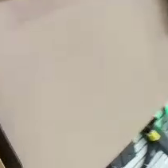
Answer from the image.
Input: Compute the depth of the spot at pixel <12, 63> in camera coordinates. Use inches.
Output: 14.7 in
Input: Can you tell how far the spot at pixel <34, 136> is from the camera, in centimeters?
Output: 40.1 cm
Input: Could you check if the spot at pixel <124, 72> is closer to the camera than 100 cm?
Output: yes
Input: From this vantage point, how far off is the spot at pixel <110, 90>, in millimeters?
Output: 503 mm
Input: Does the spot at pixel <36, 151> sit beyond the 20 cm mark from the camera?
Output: yes
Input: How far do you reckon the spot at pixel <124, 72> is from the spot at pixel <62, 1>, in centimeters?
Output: 18.1 cm
